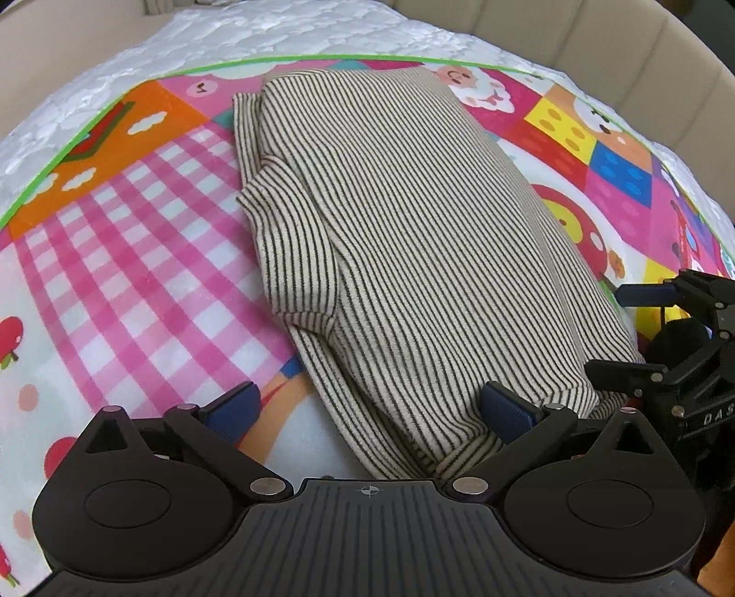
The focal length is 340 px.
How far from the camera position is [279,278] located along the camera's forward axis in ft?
0.45

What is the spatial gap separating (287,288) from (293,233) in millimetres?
25

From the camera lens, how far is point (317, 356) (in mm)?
148

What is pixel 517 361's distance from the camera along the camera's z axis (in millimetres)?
148

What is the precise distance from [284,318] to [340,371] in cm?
3.4

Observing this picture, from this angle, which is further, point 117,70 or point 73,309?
point 117,70

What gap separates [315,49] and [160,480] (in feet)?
1.52

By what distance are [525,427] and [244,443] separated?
10.6cm

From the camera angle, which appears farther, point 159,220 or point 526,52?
point 526,52

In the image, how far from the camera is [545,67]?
1.668 ft

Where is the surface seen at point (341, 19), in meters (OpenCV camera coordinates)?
(-0.046, -0.496, 0.445)

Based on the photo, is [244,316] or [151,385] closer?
[151,385]

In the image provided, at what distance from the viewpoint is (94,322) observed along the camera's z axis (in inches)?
5.10

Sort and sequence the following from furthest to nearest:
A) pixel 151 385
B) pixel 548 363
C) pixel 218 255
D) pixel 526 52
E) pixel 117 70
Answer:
pixel 526 52, pixel 117 70, pixel 218 255, pixel 548 363, pixel 151 385

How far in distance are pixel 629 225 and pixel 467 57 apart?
37.0cm

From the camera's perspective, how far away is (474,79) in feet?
1.15

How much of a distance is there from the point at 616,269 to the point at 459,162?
16.3cm

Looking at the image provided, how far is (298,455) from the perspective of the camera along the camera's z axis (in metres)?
0.13

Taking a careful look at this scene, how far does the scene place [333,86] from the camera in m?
0.20

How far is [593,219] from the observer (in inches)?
9.89

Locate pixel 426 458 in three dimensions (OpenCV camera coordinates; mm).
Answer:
(24, 62, 129)

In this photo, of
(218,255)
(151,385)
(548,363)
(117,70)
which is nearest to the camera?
(151,385)

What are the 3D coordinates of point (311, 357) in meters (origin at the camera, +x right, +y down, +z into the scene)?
(-0.024, 0.023, 0.147)
